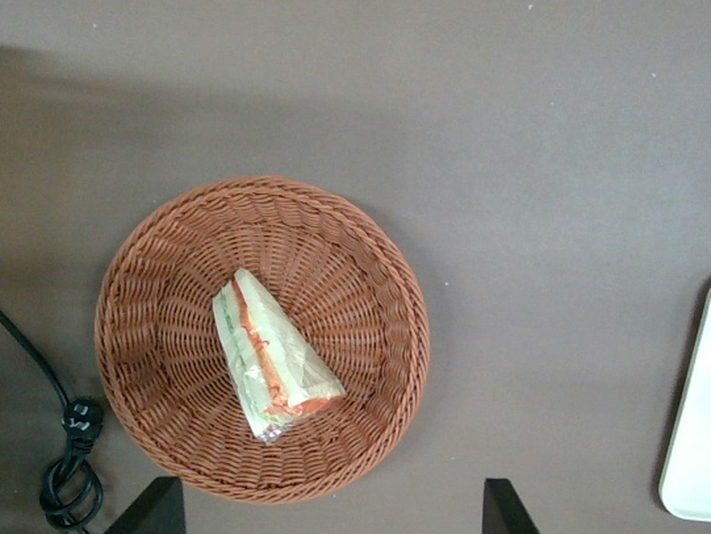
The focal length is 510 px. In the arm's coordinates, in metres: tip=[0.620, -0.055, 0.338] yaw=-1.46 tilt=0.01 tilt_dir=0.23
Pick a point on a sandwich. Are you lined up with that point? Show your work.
Sandwich: at (270, 359)
Going straight down, the gripper lands at: (360, 324)
Gap right in the picture ≈ -0.069 m
Gap up in the picture ≈ -0.013 m
Picture right, in the arm's axes = (cos(yaw), sin(yaw)) = (cos(-1.46), sin(-1.46)) = (0.111, -0.994)
Picture up, in the arm's axes = (-sin(yaw), cos(yaw)) = (0.994, 0.111)
Move = gap right × picture right + gap up × picture up = -0.069 × (0.111, -0.994) + (-0.013) × (0.994, 0.111) = (-0.021, 0.067) m
Goal = tip + move = (0.620, -0.055) + (-0.021, 0.067) = (0.599, 0.012) m
Distance to move = √((-0.021)² + 0.067²) = 0.070 m
Lined up (within 0.02 m)? 0.070 ≥ 0.02, so no
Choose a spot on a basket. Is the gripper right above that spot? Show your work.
Basket: at (150, 263)
Going straight down, the gripper lands at: (360, 324)
Gap right in the picture ≈ -0.183 m
Gap up in the picture ≈ 0.061 m
Picture right, in the arm's axes = (cos(yaw), sin(yaw)) = (cos(-1.46), sin(-1.46)) = (0.111, -0.994)
Picture up, in the arm's axes = (-sin(yaw), cos(yaw)) = (0.994, 0.111)
Move = gap right × picture right + gap up × picture up = -0.183 × (0.111, -0.994) + 0.061 × (0.994, 0.111) = (0.040, 0.189) m
Goal = tip + move = (0.620, -0.055) + (0.040, 0.189) = (0.660, 0.134) m
Distance to move = √(0.040² + 0.189²) = 0.193 m
Lined up (within 0.02 m)? 0.193 ≥ 0.02, so no
